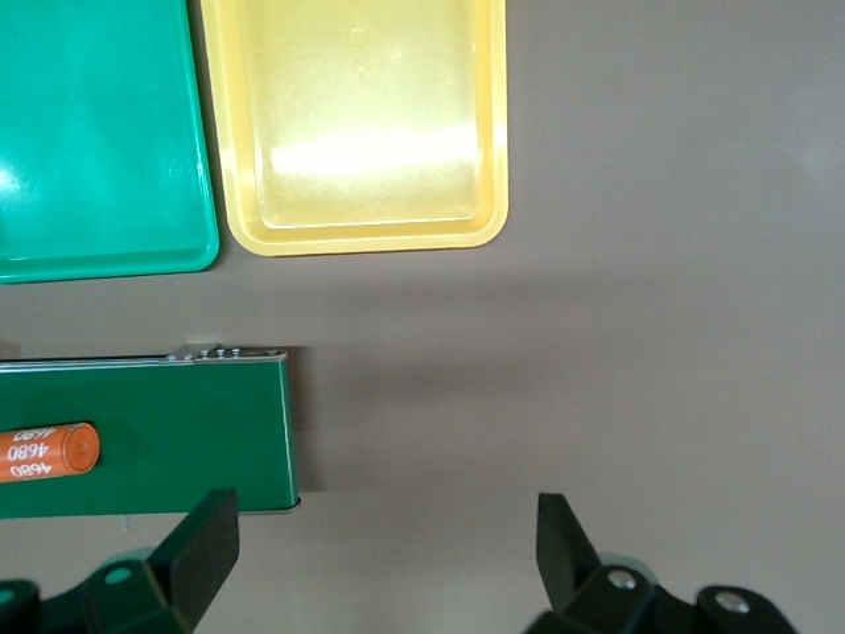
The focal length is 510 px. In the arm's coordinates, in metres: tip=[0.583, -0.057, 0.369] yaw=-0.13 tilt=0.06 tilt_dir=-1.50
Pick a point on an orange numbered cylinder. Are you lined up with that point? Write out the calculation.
Orange numbered cylinder: at (62, 449)
Spot straight below the gripper: (407, 314)
Error right in the image ≈ -0.304 m
Error up in the image ≈ -0.102 m
Image right, in the arm's axes = (cos(yaw), sin(yaw)) = (cos(-0.13), sin(-0.13)) = (0.992, -0.130)
Image up, in the arm's axes = (-sin(yaw), cos(yaw)) = (0.130, 0.992)
Move = error right × image right + error up × image up = -0.304 × (0.992, -0.130) + (-0.102) × (0.130, 0.992) = (-0.315, -0.062) m
Target = tip + move = (0.583, -0.057) + (-0.315, -0.062) = (0.268, -0.119) m
Distance to move = √((-0.315)² + (-0.062)²) = 0.321 m
Lined up (within 0.02 m)? 0.321 ≥ 0.02, so no
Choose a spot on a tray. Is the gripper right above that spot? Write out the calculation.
Tray: at (362, 115)
Spot straight below the gripper: (407, 314)
Error right in the image ≈ -0.041 m
Error up in the image ≈ 0.194 m
Image right, in the arm's axes = (cos(yaw), sin(yaw)) = (cos(-0.13), sin(-0.13)) = (0.992, -0.130)
Image up, in the arm's axes = (-sin(yaw), cos(yaw)) = (0.130, 0.992)
Move = error right × image right + error up × image up = -0.041 × (0.992, -0.130) + 0.194 × (0.130, 0.992) = (-0.015, 0.198) m
Target = tip + move = (0.583, -0.057) + (-0.015, 0.198) = (0.568, 0.141) m
Distance to move = √((-0.015)² + 0.198²) = 0.199 m
Lined up (within 0.02 m)? 0.199 ≥ 0.02, so no
